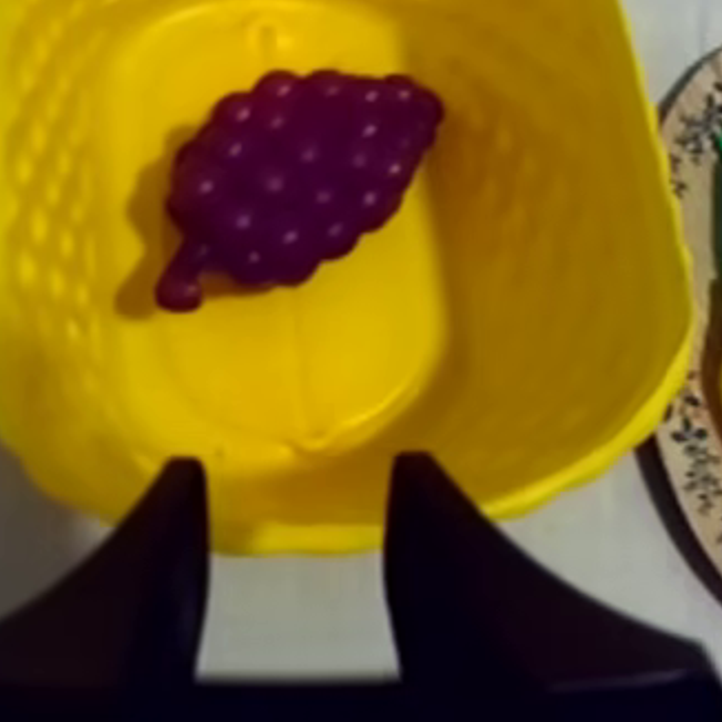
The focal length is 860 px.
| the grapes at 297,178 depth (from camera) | 27.9 cm. |
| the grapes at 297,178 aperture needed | 7.1 cm. |
